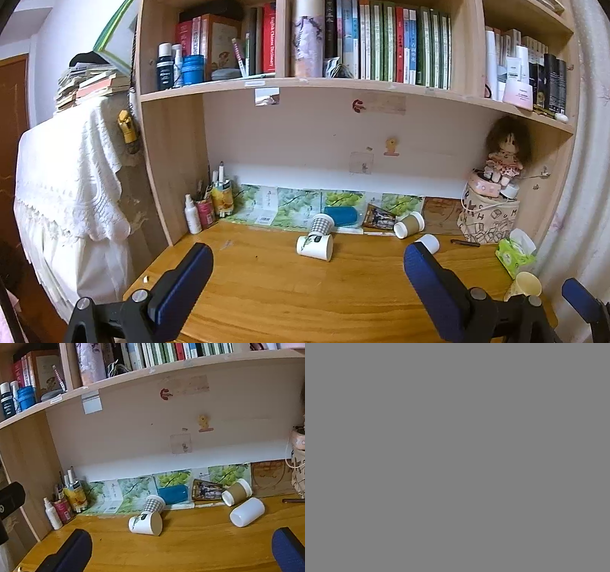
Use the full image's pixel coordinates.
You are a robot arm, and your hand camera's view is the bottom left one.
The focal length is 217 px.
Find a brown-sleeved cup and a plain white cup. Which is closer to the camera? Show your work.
Brown-sleeved cup: at (237, 492), depth ≈ 68.5 cm
Plain white cup: at (247, 512), depth ≈ 58.0 cm
Depths: 58.0 < 68.5
Closer to the camera: plain white cup
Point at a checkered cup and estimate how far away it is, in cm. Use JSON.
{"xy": [154, 503], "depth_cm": 69.7}
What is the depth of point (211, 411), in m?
0.704
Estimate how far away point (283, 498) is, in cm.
67.6
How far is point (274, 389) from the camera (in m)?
0.646
